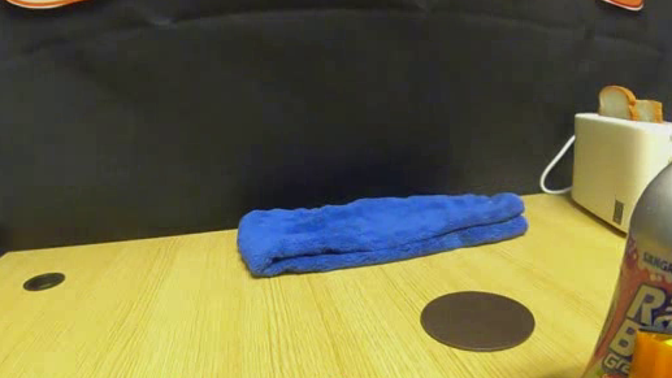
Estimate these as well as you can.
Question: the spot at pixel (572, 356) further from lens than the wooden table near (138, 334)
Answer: No.

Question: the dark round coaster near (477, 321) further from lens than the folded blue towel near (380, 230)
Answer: No.

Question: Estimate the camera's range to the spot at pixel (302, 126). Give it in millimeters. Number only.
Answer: 536

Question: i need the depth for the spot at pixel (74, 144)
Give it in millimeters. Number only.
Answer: 477

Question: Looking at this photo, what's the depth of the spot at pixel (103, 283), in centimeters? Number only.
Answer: 41.6

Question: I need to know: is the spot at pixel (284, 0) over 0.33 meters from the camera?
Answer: Yes.

